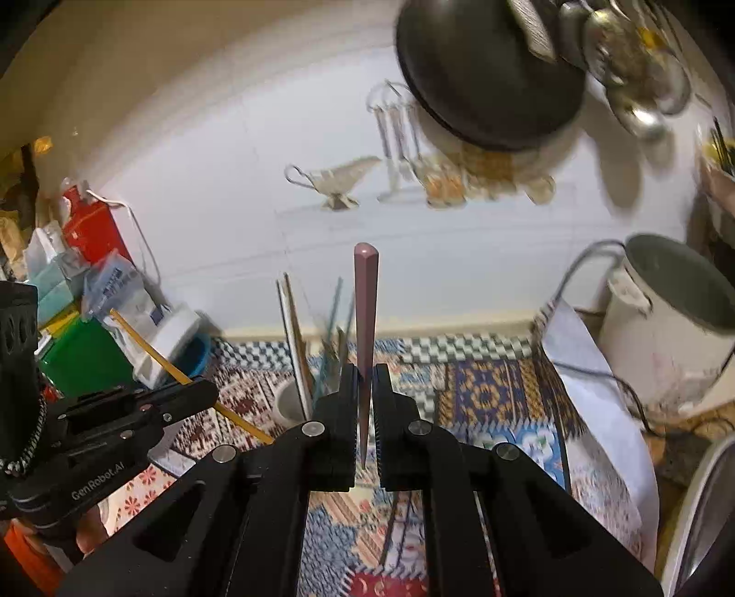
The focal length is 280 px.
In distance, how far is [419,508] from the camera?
262mm

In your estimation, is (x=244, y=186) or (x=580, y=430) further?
(x=244, y=186)

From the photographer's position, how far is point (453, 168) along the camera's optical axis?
31.6cm

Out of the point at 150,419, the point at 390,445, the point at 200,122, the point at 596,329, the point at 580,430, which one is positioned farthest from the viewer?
the point at 596,329

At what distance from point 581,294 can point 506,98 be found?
348 millimetres

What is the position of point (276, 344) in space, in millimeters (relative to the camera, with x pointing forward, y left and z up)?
(534, 161, -79)

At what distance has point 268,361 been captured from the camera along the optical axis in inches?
20.71

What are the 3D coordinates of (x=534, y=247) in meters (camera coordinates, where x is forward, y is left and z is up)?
(0.355, -0.259, 0.083)

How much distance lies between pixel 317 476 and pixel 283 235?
1.290 feet

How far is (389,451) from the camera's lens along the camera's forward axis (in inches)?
2.93

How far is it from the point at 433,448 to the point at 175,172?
513mm

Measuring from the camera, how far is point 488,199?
0.331m

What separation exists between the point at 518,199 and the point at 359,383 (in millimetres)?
340

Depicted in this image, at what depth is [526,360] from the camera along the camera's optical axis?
1.300 ft

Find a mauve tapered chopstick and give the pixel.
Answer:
(364,316)

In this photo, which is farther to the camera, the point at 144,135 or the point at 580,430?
the point at 144,135

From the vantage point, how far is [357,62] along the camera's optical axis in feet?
0.819

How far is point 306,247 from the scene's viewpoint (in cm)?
42.3
